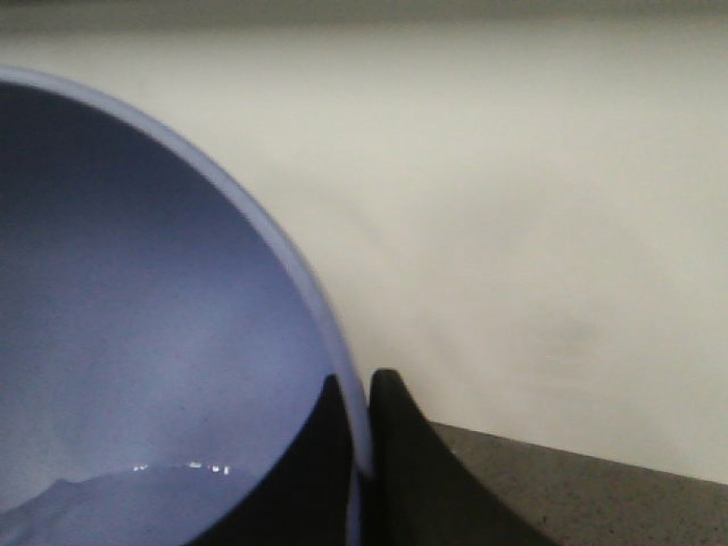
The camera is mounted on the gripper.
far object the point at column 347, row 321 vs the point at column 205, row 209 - the point at column 347, row 321
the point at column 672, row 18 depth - 258 mm
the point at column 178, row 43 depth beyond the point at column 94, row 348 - 179 mm
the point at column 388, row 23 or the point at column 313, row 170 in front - the point at column 388, row 23
